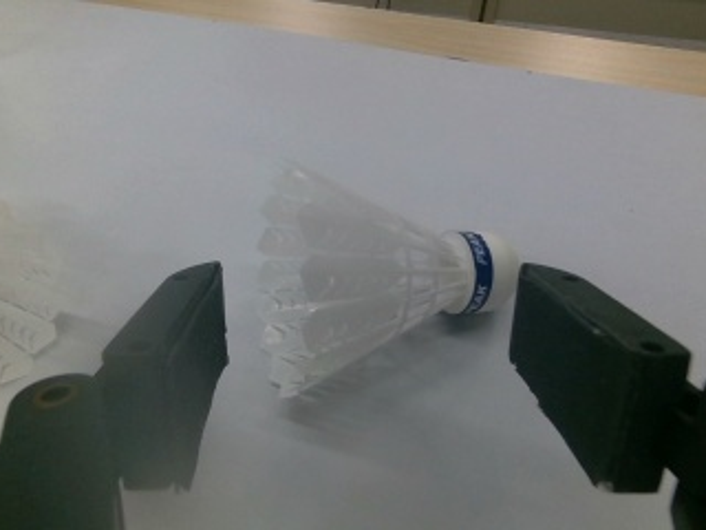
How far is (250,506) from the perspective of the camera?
12.1cm

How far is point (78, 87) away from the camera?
0.257 m

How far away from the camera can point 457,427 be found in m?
0.135

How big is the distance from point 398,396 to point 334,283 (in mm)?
49

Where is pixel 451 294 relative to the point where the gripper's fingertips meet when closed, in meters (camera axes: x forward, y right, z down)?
(0.025, 0.025, 0.000)

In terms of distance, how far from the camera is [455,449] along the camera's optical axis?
0.431 ft

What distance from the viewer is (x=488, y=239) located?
14.8 cm

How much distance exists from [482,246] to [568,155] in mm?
99

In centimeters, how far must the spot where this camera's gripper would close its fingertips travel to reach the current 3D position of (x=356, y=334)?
1.1

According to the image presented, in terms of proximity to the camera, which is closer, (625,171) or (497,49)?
(625,171)

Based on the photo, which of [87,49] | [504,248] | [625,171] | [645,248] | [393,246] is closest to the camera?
[393,246]

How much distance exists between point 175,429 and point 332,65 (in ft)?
0.802

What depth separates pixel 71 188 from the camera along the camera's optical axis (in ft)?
0.662

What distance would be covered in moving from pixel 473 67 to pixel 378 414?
20.7 cm

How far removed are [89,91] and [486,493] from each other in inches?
10.63

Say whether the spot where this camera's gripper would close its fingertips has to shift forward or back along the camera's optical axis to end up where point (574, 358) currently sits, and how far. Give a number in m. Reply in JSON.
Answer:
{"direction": "back", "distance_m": 0.032}

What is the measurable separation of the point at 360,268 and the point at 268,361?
2.10 inches

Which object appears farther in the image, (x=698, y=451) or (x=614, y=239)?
(x=614, y=239)

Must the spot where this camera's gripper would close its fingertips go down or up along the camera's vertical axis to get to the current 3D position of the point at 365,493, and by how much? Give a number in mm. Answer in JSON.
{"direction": "down", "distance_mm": 51}

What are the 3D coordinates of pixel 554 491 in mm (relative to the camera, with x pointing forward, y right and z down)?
(125, 52, 58)

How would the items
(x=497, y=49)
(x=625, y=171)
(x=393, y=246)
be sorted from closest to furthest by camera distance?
(x=393, y=246)
(x=625, y=171)
(x=497, y=49)

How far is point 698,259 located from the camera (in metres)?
0.176

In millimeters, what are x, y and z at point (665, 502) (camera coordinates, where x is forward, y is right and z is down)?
(114, 72, 55)

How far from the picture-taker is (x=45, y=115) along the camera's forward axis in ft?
0.783

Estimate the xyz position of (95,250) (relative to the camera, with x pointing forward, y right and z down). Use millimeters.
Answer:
(178, -99, -5)

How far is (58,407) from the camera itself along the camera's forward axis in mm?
60

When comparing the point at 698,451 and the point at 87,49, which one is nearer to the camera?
the point at 698,451
